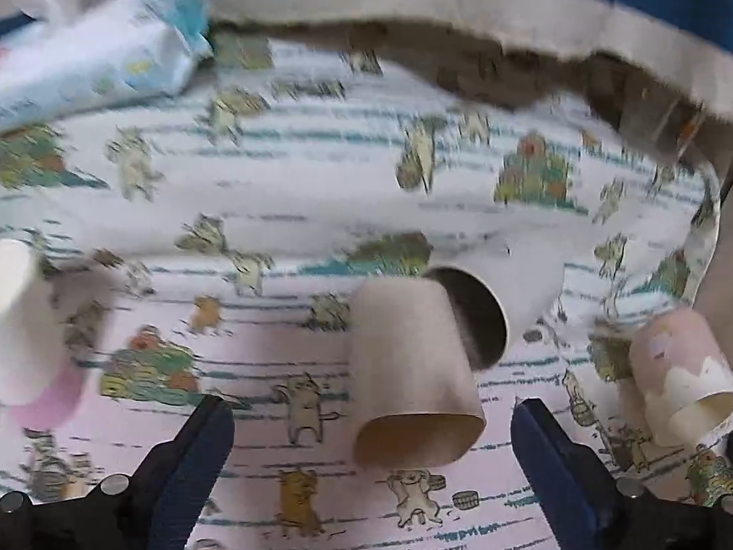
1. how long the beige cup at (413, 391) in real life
~118 mm.
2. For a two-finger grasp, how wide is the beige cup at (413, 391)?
~64 mm.
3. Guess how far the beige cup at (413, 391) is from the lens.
~192 mm.
